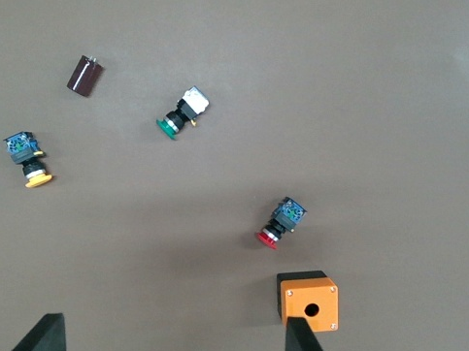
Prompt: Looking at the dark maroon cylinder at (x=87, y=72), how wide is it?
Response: 3.4 centimeters

